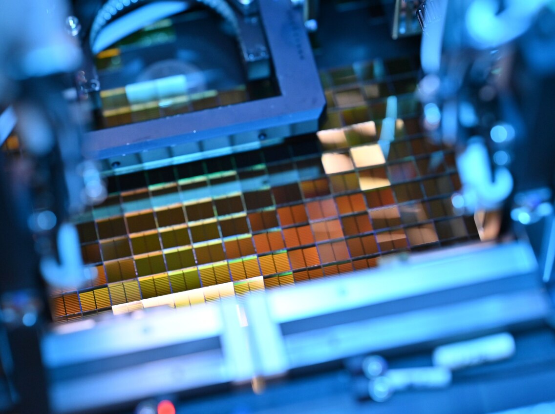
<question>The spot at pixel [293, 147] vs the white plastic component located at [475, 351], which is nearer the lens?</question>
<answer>The white plastic component located at [475, 351]</answer>
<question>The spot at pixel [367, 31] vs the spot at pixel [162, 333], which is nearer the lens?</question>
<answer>The spot at pixel [162, 333]</answer>
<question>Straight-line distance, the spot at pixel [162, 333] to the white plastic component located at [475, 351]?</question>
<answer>9.6 cm</answer>
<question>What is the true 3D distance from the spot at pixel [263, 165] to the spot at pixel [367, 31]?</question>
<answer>7.0 cm</answer>
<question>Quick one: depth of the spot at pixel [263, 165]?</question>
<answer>32.0 cm</answer>
